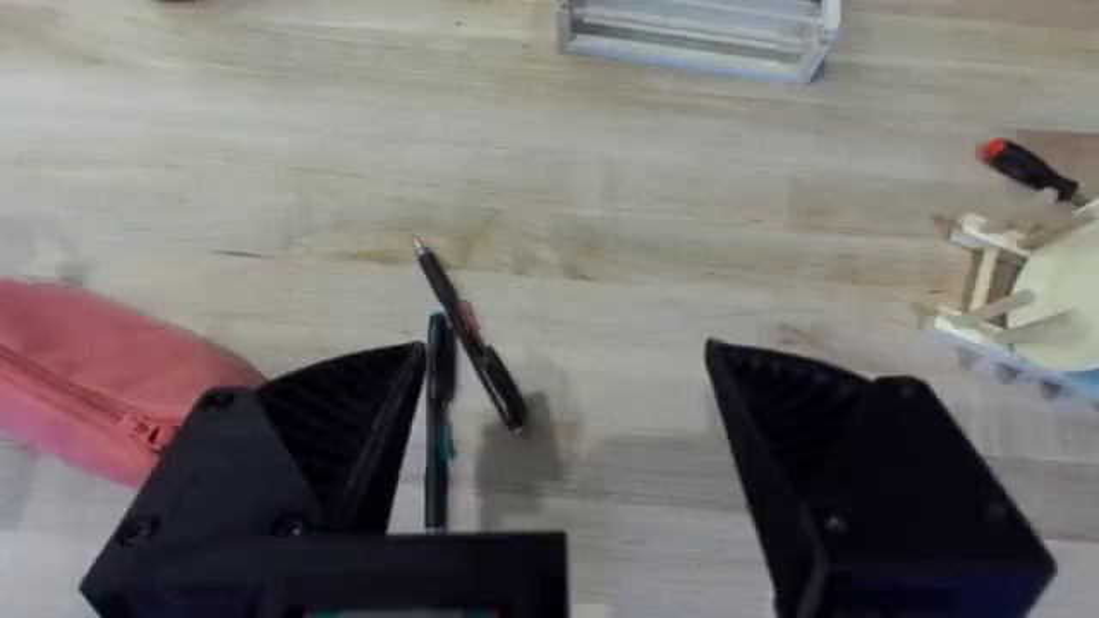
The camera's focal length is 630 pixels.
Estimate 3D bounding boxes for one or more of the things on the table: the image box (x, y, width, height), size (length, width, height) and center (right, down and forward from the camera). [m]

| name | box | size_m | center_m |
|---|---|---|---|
| screwdriver | [981, 139, 109, 67] | [0.074, 0.018, 0.016] | [0.323, -0.088, 0.411] |

